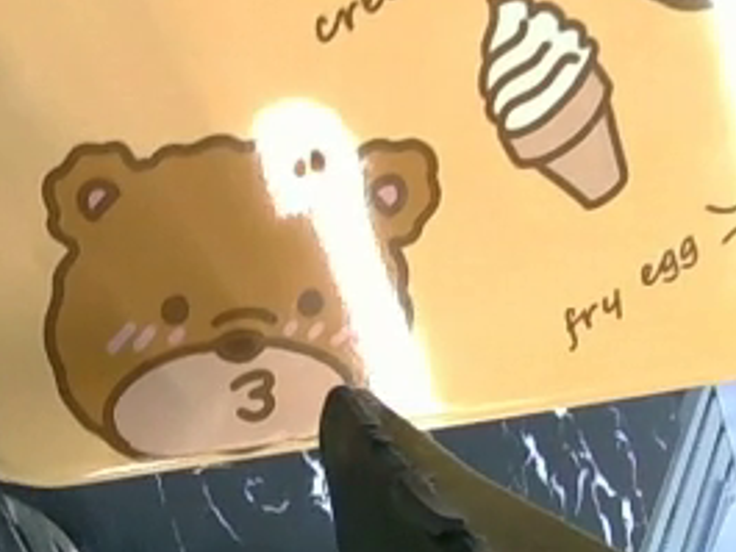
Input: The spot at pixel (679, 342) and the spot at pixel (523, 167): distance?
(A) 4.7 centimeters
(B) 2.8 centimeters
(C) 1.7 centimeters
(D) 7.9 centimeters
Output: (A) 4.7 centimeters
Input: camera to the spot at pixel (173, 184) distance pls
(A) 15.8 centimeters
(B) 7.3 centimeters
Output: (A) 15.8 centimeters
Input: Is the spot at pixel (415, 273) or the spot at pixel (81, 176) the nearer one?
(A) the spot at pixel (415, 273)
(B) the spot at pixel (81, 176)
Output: (B) the spot at pixel (81, 176)
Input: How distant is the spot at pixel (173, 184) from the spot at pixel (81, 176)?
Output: 1.4 centimeters
